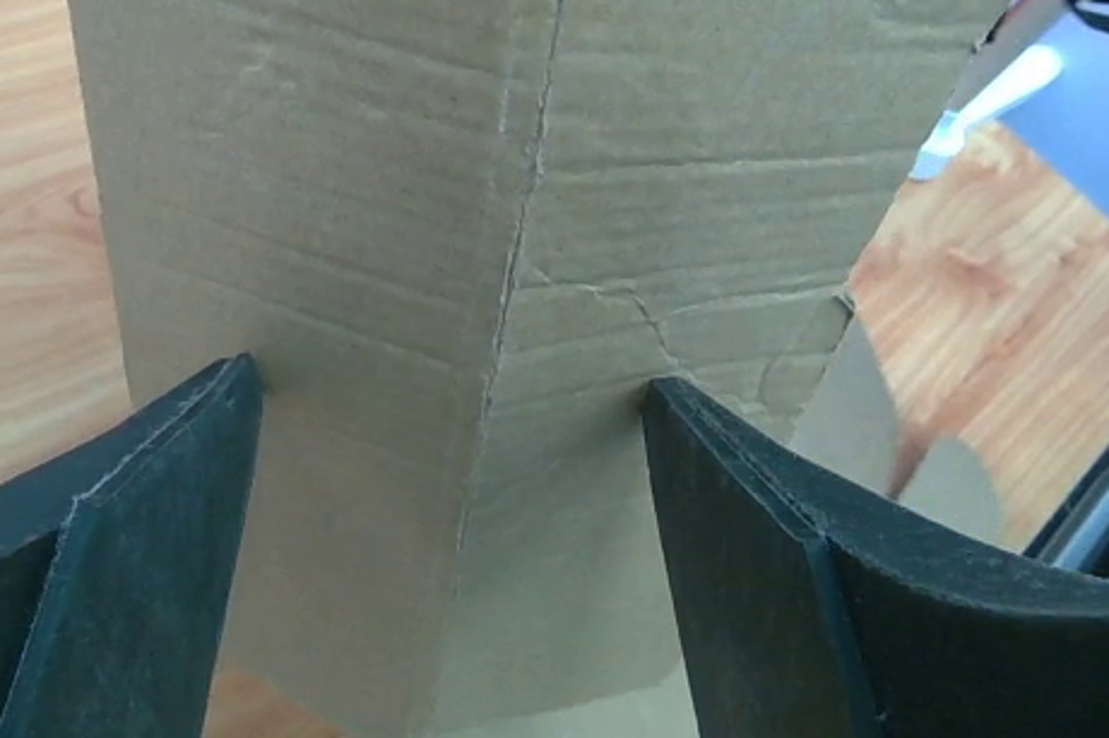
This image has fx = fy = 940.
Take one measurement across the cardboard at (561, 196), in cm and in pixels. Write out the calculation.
Actual size: about 12.7 cm
Opposite edges: (115, 281), (928, 127)
Size in the image = sqrt((928 - 115)^2 + (281 - 127)^2) = 827 px
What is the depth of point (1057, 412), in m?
0.516
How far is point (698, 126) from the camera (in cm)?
11.7
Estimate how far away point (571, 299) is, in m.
0.129
